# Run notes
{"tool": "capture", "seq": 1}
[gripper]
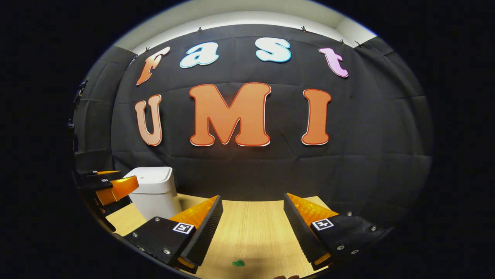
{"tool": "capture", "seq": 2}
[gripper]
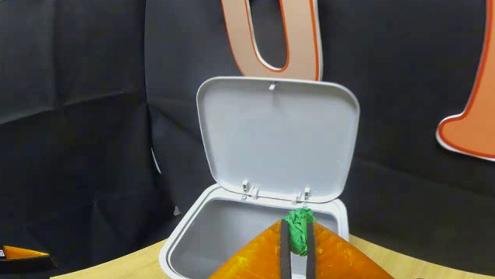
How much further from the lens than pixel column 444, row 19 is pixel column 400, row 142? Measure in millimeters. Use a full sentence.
The additional distance from the camera to pixel column 400, row 142, beyond pixel column 444, row 19, is 129 mm.
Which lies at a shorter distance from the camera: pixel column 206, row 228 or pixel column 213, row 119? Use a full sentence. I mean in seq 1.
Weighing pixel column 206, row 228 against pixel column 213, row 119 for camera distance, the nearer is pixel column 206, row 228.
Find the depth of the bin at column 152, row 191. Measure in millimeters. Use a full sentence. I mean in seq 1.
In camera coordinates, the bin at column 152, row 191 has a depth of 281 mm.
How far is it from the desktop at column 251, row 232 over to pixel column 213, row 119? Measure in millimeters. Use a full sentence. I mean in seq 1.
The vector from the desktop at column 251, row 232 to pixel column 213, row 119 has a length of 528 mm.
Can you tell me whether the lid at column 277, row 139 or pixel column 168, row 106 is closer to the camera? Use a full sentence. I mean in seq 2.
Looking at the lid at column 277, row 139 and pixel column 168, row 106, what sits nearer the lens is the lid at column 277, row 139.
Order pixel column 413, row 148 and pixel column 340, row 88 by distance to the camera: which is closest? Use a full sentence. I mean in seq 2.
In the depth comparison of pixel column 413, row 148 and pixel column 340, row 88, the closer one is pixel column 340, row 88.
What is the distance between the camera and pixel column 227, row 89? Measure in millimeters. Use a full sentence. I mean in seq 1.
Pixel column 227, row 89 appears at a camera distance of 467 mm.
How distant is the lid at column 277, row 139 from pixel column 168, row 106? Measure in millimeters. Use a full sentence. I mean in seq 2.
A string stretched from pixel column 168, row 106 to the lid at column 277, row 139 would measure 532 mm.
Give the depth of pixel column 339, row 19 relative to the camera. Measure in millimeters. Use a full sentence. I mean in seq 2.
The camera sees pixel column 339, row 19 at a depth of 282 mm.
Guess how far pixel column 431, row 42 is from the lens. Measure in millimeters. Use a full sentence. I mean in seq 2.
Relative to the camera, pixel column 431, row 42 sits at a depth of 211 mm.
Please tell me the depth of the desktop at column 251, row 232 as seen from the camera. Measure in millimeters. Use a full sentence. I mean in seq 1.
The distance between the lens and the desktop at column 251, row 232 is 352 mm.
